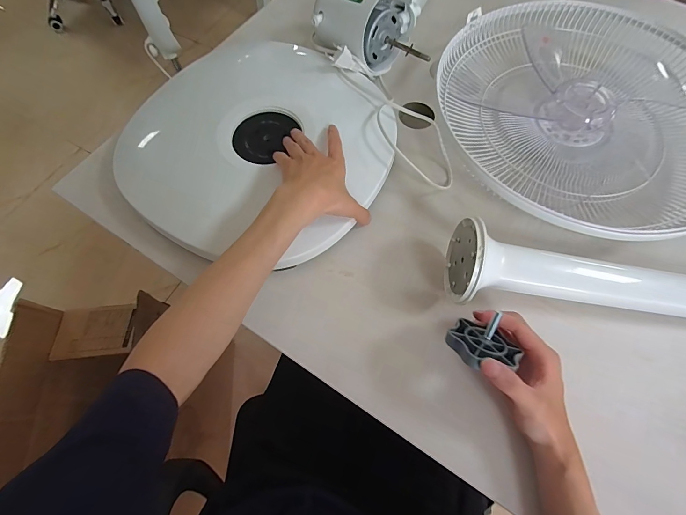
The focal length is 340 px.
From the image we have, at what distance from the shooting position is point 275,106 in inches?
20.63

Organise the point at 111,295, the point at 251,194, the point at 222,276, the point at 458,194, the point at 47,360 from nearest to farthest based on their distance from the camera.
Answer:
the point at 222,276 → the point at 251,194 → the point at 458,194 → the point at 47,360 → the point at 111,295

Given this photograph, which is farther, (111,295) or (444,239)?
(111,295)

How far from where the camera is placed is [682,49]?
527mm

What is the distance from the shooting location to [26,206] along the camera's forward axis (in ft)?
4.21

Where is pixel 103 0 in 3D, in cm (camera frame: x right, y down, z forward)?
(-116.9, -125.5, 164.5)

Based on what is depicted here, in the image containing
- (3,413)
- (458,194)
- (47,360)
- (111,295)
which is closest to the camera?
(458,194)

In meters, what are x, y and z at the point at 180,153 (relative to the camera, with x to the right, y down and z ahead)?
(-0.234, -0.149, 0.485)

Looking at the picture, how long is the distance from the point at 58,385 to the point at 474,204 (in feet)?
2.76

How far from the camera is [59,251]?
1.34 meters

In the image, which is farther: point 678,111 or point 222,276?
point 678,111

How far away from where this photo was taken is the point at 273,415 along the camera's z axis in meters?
0.58

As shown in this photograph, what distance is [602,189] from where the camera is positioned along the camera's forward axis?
486mm

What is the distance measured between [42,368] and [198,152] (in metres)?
0.52

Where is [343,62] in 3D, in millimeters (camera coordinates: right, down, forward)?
(1, -303, 524)

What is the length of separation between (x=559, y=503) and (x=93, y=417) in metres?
0.43

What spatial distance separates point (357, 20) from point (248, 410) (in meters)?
0.70

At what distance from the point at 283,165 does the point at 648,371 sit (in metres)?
0.52

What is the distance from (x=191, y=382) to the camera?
1.114ft

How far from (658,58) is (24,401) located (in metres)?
1.22

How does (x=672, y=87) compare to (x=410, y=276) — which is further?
(x=672, y=87)

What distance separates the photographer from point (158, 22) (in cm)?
82.3

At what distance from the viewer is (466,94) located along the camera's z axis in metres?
0.55
